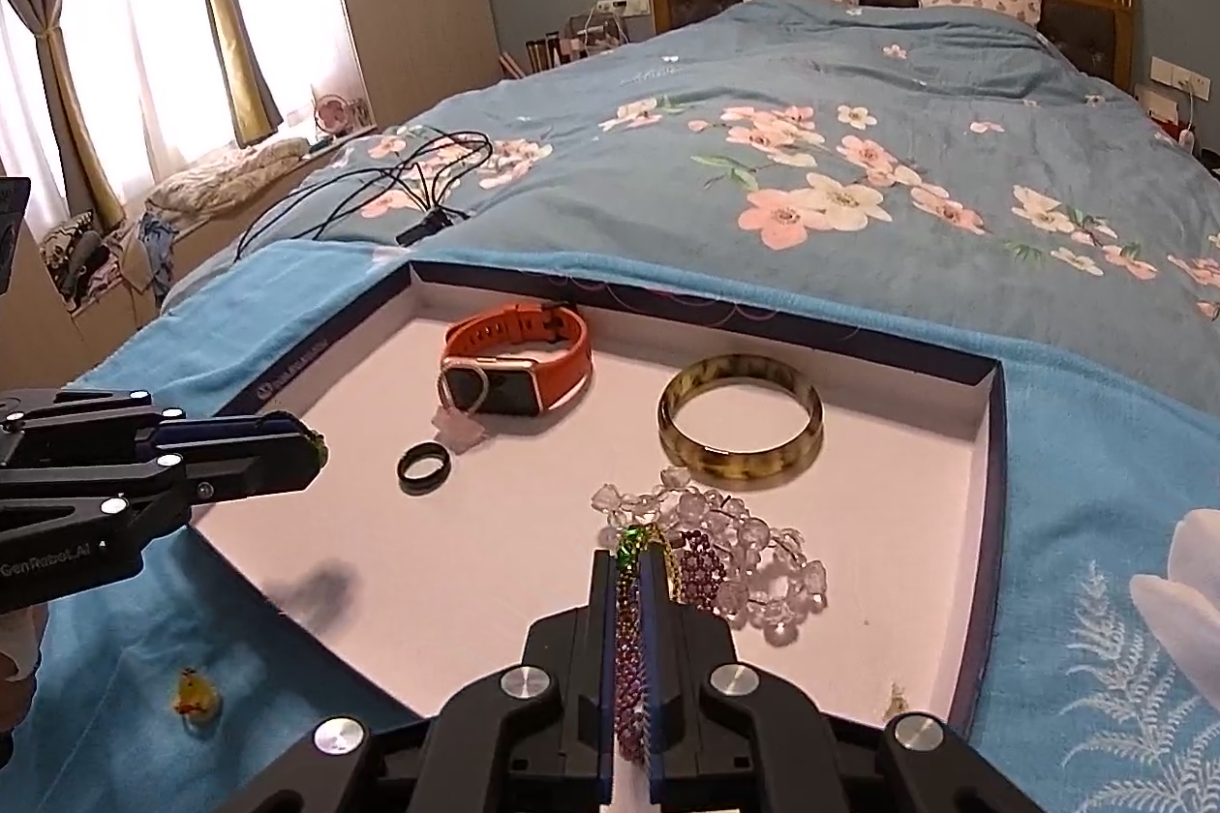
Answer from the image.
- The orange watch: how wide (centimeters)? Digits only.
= 6.2
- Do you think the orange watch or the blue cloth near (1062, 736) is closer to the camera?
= blue cloth
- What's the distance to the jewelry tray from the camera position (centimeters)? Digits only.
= 18.5
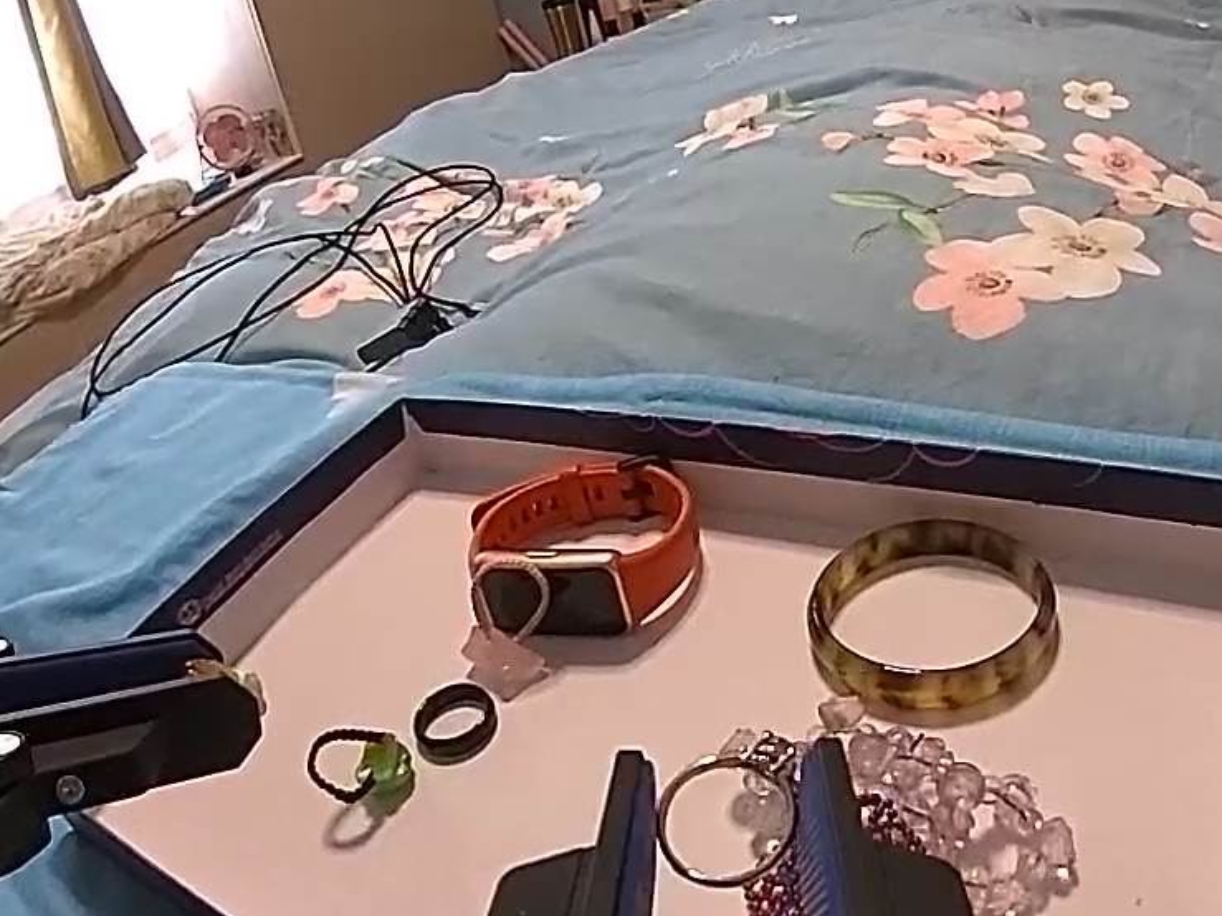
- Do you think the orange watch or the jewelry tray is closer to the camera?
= jewelry tray
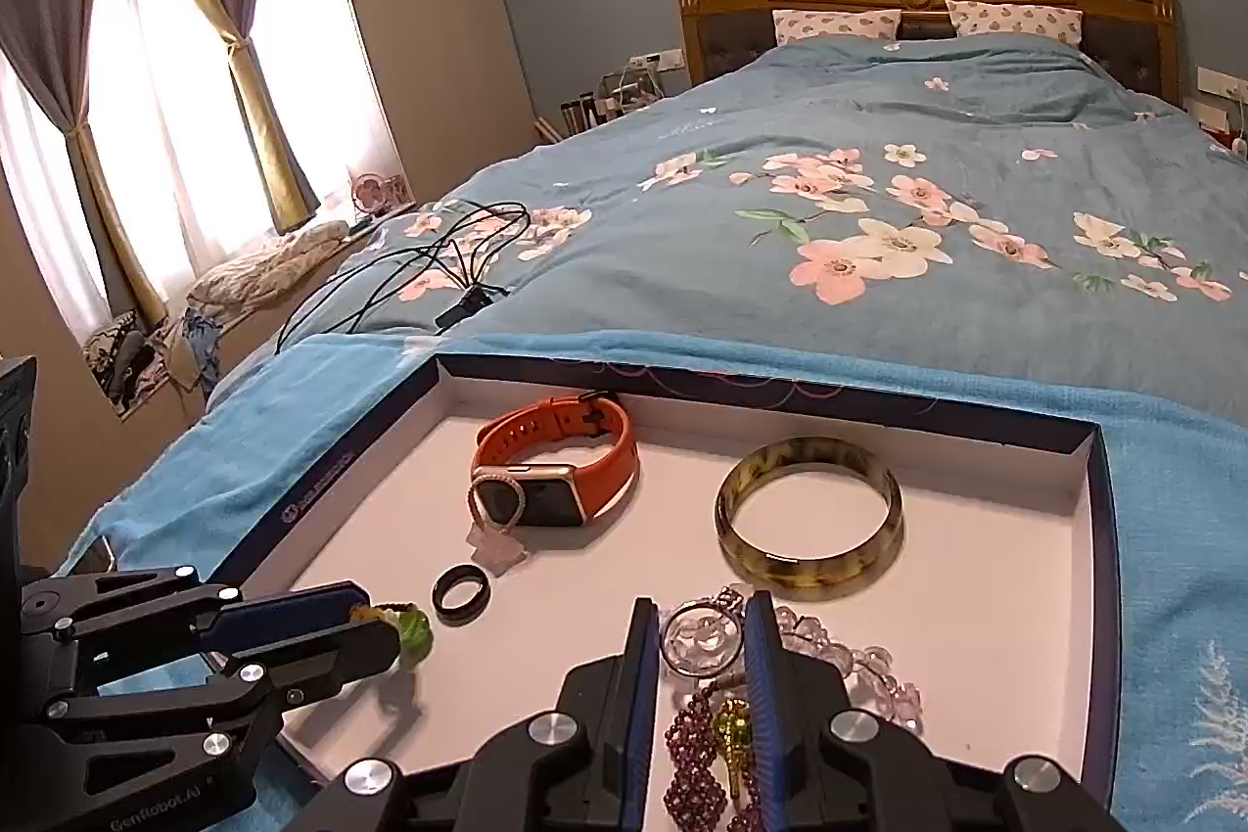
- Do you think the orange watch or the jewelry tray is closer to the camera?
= jewelry tray
